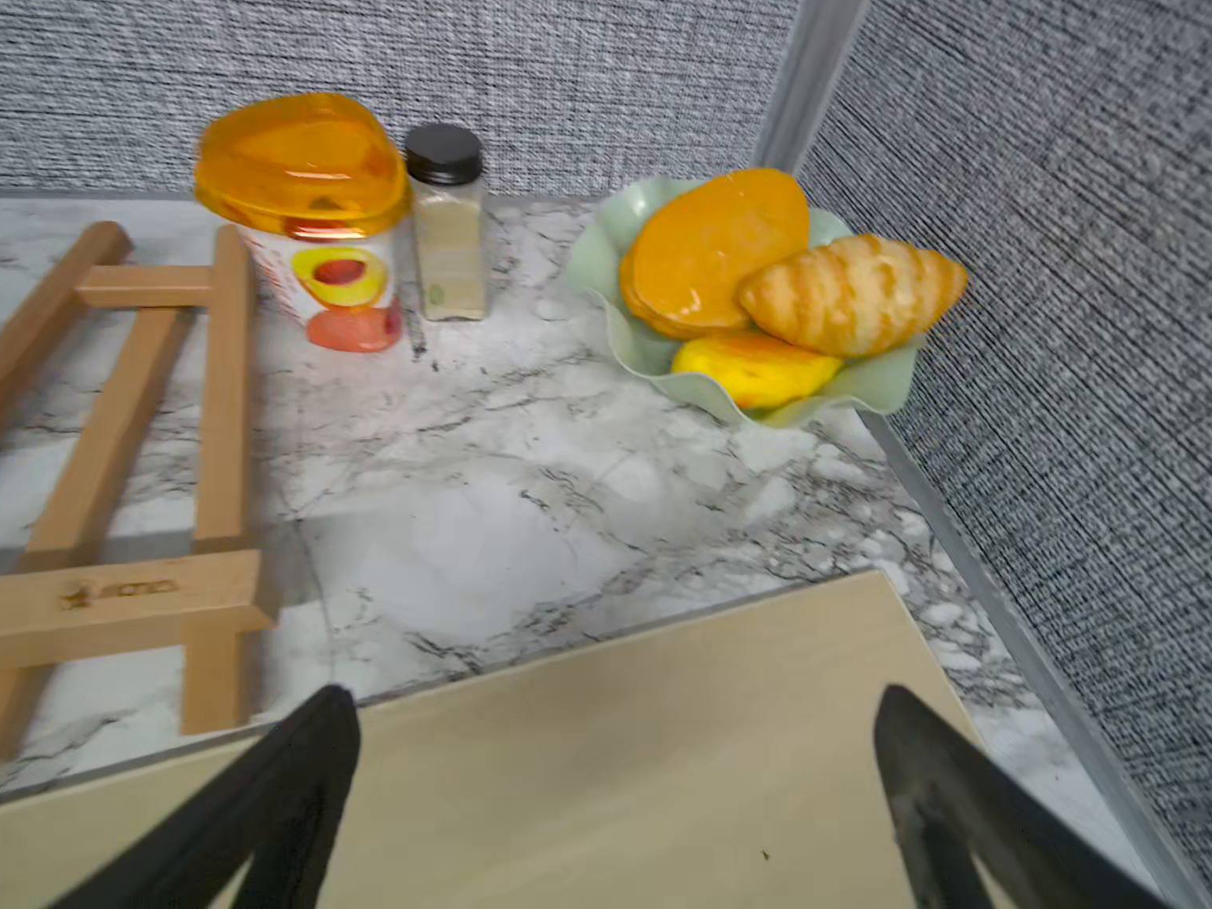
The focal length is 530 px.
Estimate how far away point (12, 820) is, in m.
0.185
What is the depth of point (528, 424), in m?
0.331
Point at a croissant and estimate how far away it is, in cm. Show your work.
Position in the image: (860, 293)
Opposite edges: (762, 329), (956, 262)
Size in pixels = √((956 − 762)² + (329 − 262)²) = 205 px
Real size ≈ 12.9 cm
Depth = focal length × real size ÷ size in pixels = 530 × 12.9 ÷ 205 = 33.4 cm
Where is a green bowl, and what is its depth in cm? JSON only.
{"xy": [871, 386], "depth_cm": 32.2}
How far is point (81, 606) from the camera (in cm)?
18.8
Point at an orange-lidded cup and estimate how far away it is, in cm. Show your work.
Position in the image: (301, 165)
Opposite edges: (259, 266), (402, 157)
Size in pixels = √((402 − 259)² + (266 − 157)²) = 180 px
Real size ≈ 9.3 cm
Depth = focal length × real size ÷ size in pixels = 530 × 9.3 ÷ 180 = 27.4 cm
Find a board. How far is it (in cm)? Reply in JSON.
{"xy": [655, 768], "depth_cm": 22.5}
